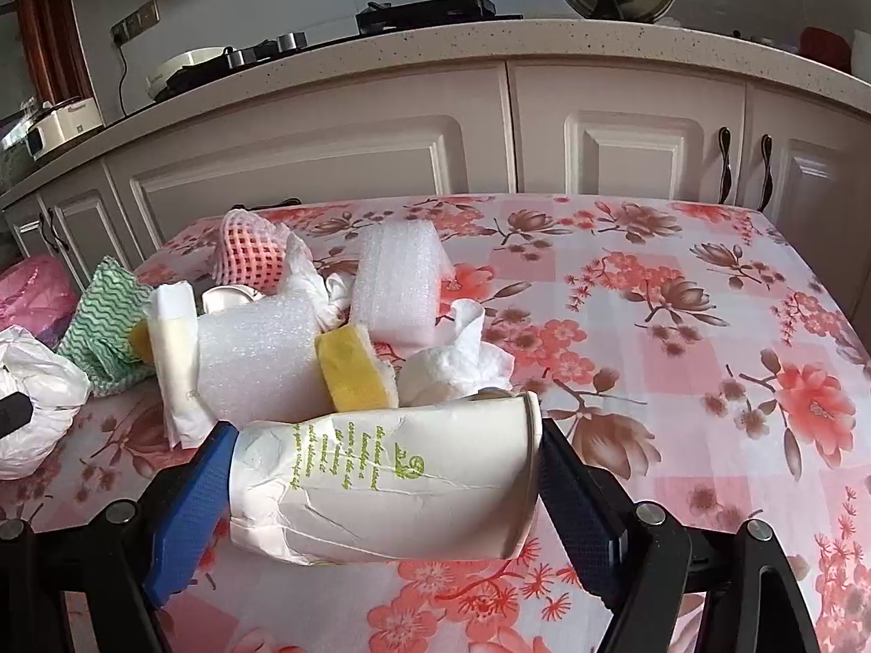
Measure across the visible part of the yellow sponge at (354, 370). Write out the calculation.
Actual span ≈ 3.0 cm
Opposite edges: (324, 381), (384, 361)
Apparent span = √((384 - 324)² + (381 - 361)²) = 63 px
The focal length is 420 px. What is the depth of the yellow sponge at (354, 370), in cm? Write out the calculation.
Depth = focal length × actual span / apparent span = 420 × 3.0 / 63 = 20.0 cm
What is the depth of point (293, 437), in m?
0.114
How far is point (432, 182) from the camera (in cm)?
51.1
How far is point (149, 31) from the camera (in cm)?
100.9
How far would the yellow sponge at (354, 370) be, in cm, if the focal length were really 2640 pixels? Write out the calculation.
Depth = focal length × actual span / apparent span = 2640 × 3.0 / 63 = 125.7 cm
